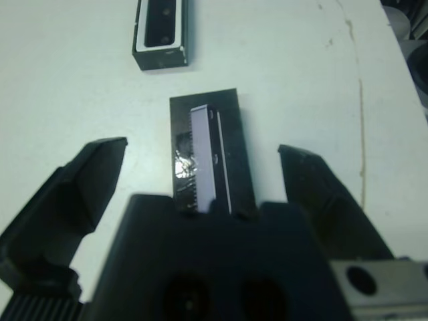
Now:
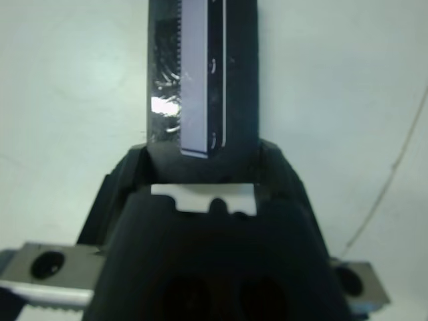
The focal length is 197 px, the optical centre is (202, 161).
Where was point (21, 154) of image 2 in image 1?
hidden
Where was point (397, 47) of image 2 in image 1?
[324, 89]
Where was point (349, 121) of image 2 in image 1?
[308, 148]
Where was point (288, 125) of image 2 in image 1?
[262, 163]
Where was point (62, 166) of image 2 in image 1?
[98, 236]
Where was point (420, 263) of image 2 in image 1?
out of view
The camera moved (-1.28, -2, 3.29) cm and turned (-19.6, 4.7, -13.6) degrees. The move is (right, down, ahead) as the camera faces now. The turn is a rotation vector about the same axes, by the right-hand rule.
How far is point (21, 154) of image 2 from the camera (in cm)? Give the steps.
Match in image 1: hidden, so can't triangulate
Depth ≈ 12.3 cm
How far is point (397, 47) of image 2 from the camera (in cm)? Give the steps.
Match in image 1: (324, 89)
Lens distortion: too large to triangulate
Depth ≈ 12.1 cm
